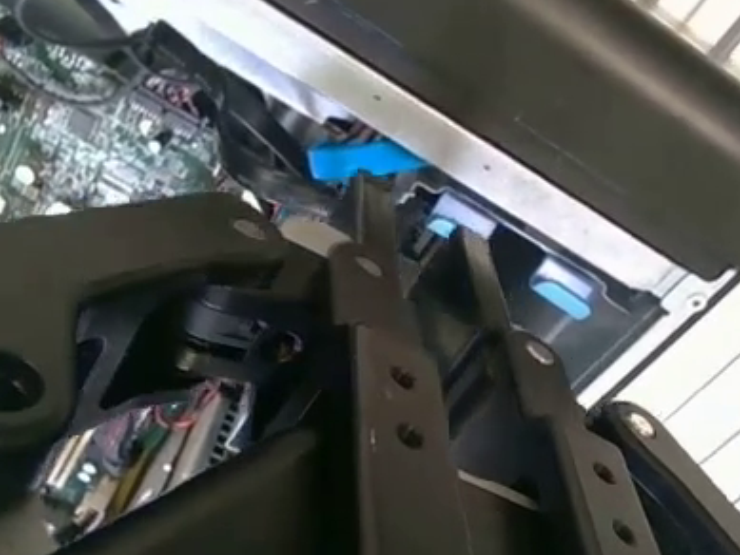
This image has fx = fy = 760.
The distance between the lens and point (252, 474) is 0.080 m.
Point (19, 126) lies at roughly 0.340 m from the camera.
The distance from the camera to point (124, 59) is 0.321 m.
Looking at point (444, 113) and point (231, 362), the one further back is point (444, 113).
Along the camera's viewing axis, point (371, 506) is 0.073 m out.
